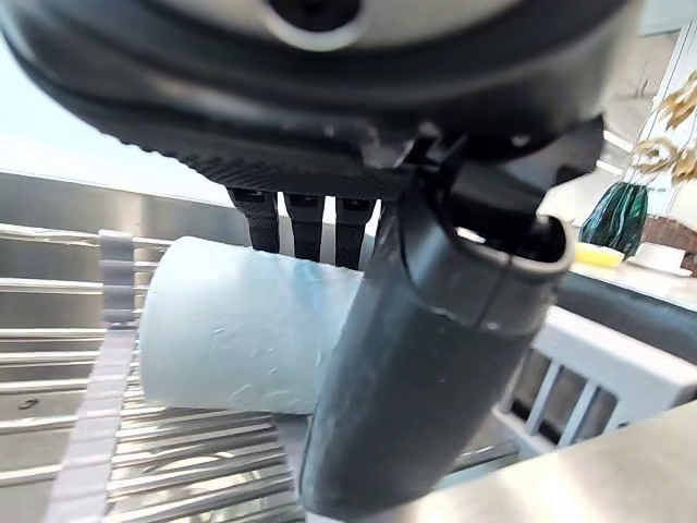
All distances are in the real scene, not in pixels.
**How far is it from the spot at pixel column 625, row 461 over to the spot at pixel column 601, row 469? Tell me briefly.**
Just about 12 millimeters.

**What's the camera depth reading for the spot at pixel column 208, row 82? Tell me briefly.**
Looks like 45 millimeters.

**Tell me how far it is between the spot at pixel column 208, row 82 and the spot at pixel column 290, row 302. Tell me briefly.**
Estimated: 72 millimeters.

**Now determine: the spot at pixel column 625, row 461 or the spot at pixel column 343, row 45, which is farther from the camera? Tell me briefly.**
Looks like the spot at pixel column 625, row 461.

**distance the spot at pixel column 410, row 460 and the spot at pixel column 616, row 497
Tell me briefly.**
I get 65 millimeters.

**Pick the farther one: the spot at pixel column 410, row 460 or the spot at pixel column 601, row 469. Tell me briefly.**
I think the spot at pixel column 601, row 469.

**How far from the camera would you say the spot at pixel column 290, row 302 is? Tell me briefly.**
Approximately 108 millimeters.

